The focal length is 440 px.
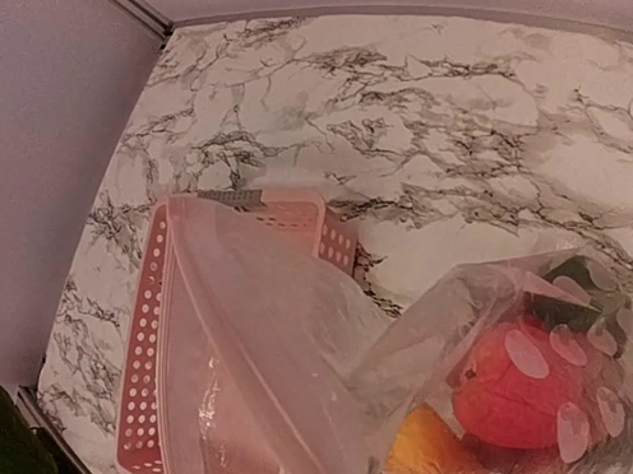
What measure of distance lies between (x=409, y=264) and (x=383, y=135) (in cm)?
13.5

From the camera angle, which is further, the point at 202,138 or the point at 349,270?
the point at 202,138

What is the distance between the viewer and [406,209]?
394 millimetres

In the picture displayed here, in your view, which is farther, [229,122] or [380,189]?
[229,122]

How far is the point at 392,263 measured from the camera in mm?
388

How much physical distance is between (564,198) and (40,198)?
0.750 metres

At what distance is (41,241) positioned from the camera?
66.4 cm

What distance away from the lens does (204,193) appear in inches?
18.49

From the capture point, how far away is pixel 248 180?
500mm

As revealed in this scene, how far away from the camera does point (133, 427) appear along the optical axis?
406 millimetres

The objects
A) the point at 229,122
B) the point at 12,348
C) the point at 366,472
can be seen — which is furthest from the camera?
the point at 12,348

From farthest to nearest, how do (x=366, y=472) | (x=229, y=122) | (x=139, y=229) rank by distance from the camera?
(x=139, y=229) → (x=229, y=122) → (x=366, y=472)

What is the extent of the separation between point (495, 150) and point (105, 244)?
548 mm

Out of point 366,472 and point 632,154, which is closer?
point 366,472

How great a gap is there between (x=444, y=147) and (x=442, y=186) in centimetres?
4.0

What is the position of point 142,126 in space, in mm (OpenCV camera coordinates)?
(-277, -176, 650)

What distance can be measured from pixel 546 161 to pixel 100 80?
71.2cm

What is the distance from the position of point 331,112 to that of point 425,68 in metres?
0.113

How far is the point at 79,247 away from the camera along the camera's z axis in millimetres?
655

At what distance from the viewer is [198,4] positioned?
64.5cm

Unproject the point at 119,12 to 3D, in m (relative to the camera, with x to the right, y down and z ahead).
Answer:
(-0.360, -0.410, 0.676)

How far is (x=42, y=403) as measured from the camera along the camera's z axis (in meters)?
0.622

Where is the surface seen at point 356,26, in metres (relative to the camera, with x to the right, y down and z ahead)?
(0.046, -0.254, 0.487)
